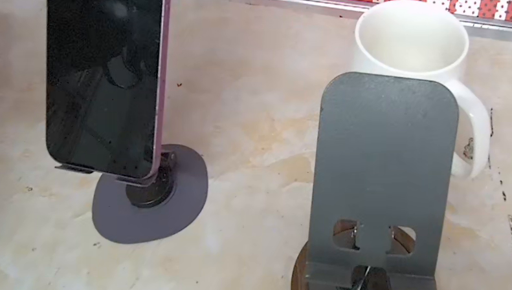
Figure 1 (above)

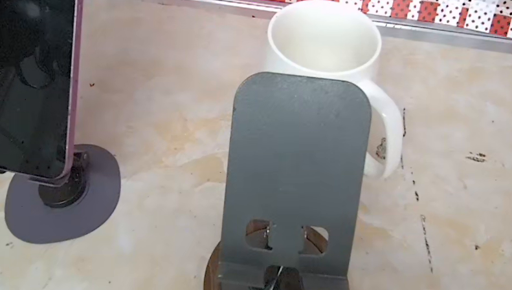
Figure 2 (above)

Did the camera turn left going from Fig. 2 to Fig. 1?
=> yes
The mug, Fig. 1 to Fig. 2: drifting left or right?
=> left
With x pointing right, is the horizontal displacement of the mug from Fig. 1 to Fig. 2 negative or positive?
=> negative
